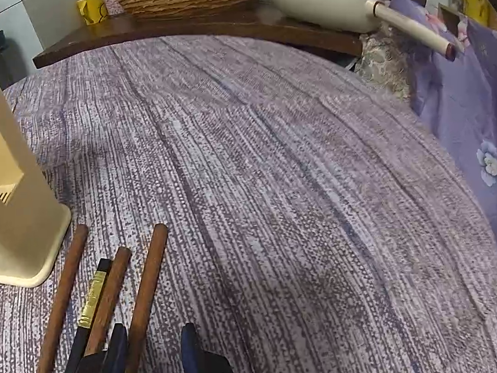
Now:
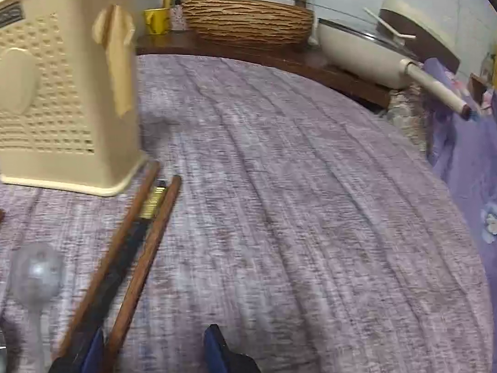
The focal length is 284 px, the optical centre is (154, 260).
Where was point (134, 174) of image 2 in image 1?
[58, 246]
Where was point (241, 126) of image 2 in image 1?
[185, 135]
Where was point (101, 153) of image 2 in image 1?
[0, 251]
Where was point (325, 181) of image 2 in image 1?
[303, 198]
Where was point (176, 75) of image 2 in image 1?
[110, 73]
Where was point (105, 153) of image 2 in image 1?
[4, 249]
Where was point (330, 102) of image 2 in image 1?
[296, 67]
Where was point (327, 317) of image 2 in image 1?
out of view
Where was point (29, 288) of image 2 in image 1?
out of view
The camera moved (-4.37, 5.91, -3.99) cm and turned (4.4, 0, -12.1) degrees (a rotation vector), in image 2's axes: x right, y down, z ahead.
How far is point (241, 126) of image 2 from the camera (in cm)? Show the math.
In image 1: (185, 135)
Lens distortion: too large to triangulate
Estimated depth ≈ 25.0 cm
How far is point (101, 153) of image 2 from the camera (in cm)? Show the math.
In image 1: (0, 251)
Lens distortion: too large to triangulate
Estimated depth ≈ 17.5 cm
